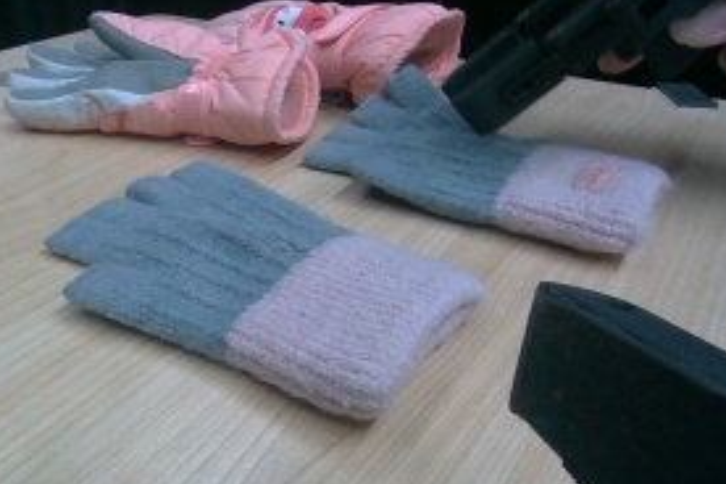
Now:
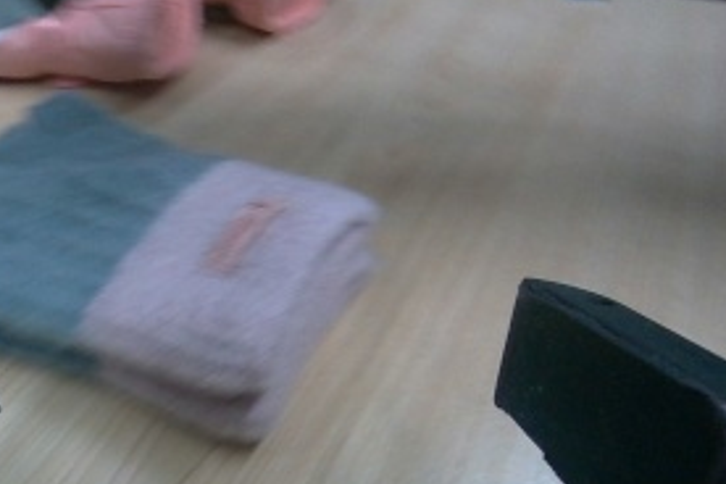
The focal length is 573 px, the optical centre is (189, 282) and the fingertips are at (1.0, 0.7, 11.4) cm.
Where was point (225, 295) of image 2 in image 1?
[352, 336]
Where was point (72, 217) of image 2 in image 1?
[213, 254]
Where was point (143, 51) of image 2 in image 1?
[273, 119]
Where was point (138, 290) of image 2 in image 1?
[275, 324]
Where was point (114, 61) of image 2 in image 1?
[247, 126]
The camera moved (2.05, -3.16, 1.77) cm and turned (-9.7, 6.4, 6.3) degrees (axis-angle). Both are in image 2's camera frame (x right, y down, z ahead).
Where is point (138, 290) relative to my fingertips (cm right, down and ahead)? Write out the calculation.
Same point in image 1: (275, 324)
Lens distortion: small
With the camera's turn undone = (275, 324) rotated by (9.7, -6.4, -6.3) degrees = (209, 221)
Parallax in x = 209 - 138 = 71 px
Pixels from centre = 209 - 189 = 20 px
Depth = (focal length · move right - pixels from centre · move ahead) / parallax = (573 · 2.05 - 20 · 1.77) / 71 = (1174.65 - 35.4) / 71 = 1139.25 / 71 = 16.0 cm
Right of the camera = (x - centre x) · depth / focal length = (138 - 189) · 16.0 / 573 = -1.4 cm
Down from the camera = (y - centre y) · depth / focal length = (290 - 282) · 16.0 / 573 = 0.2 cm
From the fingertips = (right, down, depth) - fingertips = (-1.4, 0.2, 16.0) - (1.0, 0.7, 11.4) = (-2.4, -0.5, 4.6) cm
Between the fingers? no
